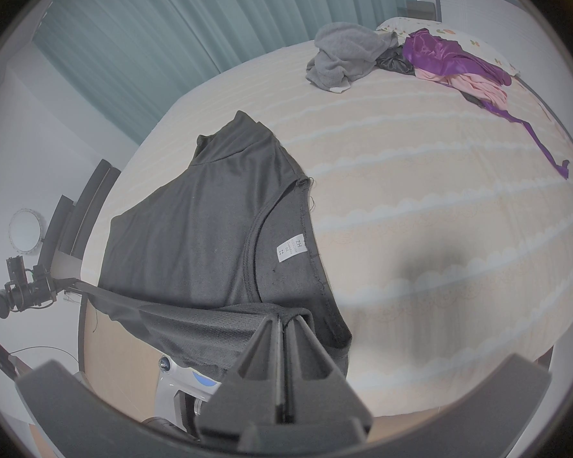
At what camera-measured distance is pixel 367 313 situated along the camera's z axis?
0.415 feet

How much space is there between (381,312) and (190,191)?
32.4cm

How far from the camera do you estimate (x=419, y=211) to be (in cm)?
14.4

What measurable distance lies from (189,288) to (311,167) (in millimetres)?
225

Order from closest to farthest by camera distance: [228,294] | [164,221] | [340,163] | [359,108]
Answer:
[228,294] → [340,163] → [359,108] → [164,221]

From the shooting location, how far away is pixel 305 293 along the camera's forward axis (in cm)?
14.8

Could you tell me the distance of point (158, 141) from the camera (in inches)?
21.84

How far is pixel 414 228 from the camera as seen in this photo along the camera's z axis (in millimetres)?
141

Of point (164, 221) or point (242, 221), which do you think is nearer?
point (242, 221)

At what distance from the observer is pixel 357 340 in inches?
4.73

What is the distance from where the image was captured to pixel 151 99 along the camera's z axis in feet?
3.879

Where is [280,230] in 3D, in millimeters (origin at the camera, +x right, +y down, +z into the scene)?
(-6, 2, 182)

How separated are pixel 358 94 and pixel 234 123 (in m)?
0.260

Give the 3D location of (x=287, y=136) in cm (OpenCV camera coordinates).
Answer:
(0.3, -15.1, 25.3)

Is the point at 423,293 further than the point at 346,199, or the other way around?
the point at 346,199

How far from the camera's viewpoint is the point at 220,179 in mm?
252

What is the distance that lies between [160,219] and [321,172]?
301 millimetres

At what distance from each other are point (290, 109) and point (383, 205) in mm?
264

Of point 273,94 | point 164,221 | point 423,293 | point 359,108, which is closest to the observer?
point 423,293

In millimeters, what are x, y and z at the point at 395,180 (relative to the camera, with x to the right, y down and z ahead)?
(124, -55, 166)

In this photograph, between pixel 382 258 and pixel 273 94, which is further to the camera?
pixel 273 94

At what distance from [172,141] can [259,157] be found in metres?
0.449

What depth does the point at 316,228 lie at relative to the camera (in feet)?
0.572
